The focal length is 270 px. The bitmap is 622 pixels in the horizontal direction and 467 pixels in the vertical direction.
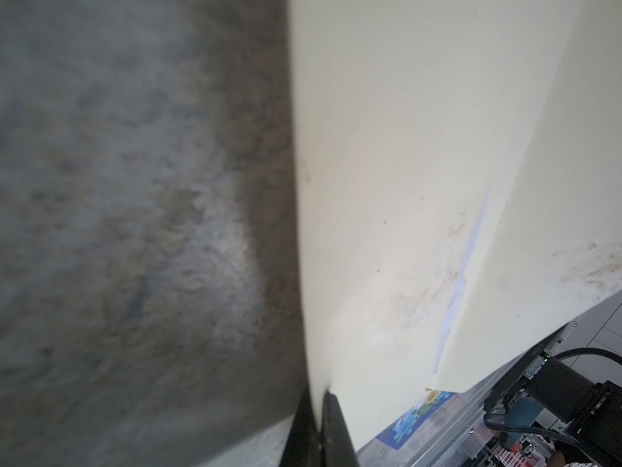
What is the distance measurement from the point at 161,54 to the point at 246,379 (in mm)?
68

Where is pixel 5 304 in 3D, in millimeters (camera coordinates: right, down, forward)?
(-43, 9, 37)

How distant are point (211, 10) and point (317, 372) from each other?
8.6 cm

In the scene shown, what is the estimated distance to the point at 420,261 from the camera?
0.289 ft

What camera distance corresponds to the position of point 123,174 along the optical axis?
0.038 meters

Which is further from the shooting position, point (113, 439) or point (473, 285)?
point (473, 285)

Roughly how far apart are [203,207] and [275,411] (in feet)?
0.231

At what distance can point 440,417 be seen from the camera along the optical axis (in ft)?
0.760

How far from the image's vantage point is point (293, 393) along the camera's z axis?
8.6 centimetres

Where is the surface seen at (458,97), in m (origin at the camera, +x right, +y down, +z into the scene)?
(0.034, -0.029, 0.064)

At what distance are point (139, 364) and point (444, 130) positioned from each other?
0.083 m

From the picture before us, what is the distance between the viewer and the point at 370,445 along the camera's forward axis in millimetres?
154

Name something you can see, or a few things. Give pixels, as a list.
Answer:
- envelope [377,158]

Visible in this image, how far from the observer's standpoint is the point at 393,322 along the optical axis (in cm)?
9.7

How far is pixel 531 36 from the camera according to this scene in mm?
68

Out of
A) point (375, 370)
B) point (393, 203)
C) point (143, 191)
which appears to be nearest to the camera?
point (143, 191)

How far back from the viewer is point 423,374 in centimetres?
13.5

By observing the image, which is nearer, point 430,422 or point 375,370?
point 375,370
